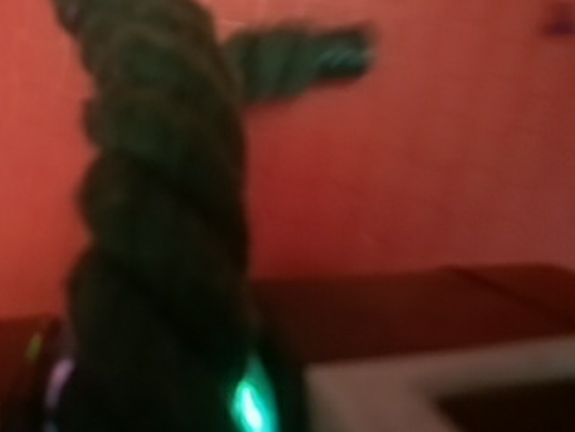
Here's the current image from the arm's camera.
Prompt: Depth reading at the point at <15, 166>?
[A] 18.7 centimetres
[B] 32.6 centimetres
[C] 10.7 centimetres
Response: [C]

Prompt: How far does the point at <35, 249> lie from the point of view of this shot?
[A] 17.9 centimetres
[B] 28.9 centimetres
[C] 46.5 centimetres
[D] 11.1 centimetres
Response: [D]

Prompt: Please report the distance between the lens and the point at <428, 11>.
[A] 11.2 centimetres
[B] 16.8 centimetres
Response: [A]

Prompt: Depth of the point at <541, 234> from the viewer?
[A] 7.7 centimetres
[B] 12.2 centimetres
Response: [B]

